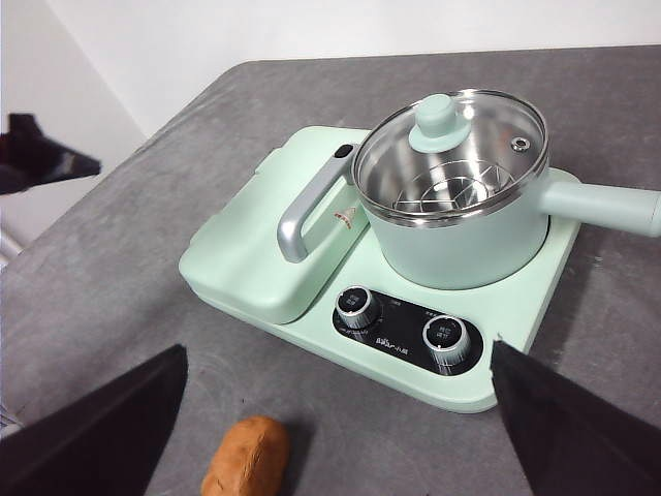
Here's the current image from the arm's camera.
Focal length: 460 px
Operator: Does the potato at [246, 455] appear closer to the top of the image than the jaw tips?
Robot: no
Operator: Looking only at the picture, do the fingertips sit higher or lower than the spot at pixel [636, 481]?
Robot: higher
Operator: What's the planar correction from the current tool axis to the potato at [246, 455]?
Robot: left 2.9 inches, then down 8.4 inches
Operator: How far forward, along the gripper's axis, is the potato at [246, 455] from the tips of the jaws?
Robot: ~7.0 inches
